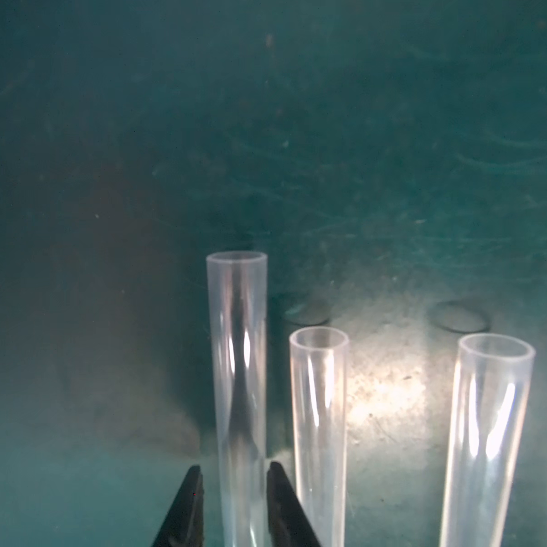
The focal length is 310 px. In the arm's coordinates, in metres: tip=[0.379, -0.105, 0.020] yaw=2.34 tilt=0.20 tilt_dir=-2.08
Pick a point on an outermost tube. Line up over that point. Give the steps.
Outermost tube: at (239, 360)
Going straight down, the gripper lands at: (235, 455)
Offset right in the picture ≈ 0.001 m
Offset up in the picture ≈ 0.031 m
Picture right, in the arm's axes = (cos(yaw), sin(yaw)) = (cos(2.34), sin(2.34)) = (-0.696, 0.718)
Picture up, in the arm's axes = (-sin(yaw), cos(yaw)) = (-0.718, -0.696)
Move = offset right × picture right + offset up × picture up = 0.001 × (-0.696, 0.718) + 0.031 × (-0.718, -0.696) = (-0.023, -0.021) m
Goal = tip + move = (0.379, -0.105) + (-0.023, -0.021) = (0.356, -0.126) m
Distance to move = √((-0.023)² + (-0.021)²) = 0.031 m
Lined up before the move (within 0.02 m)? 0.031 ≥ 0.02, so no
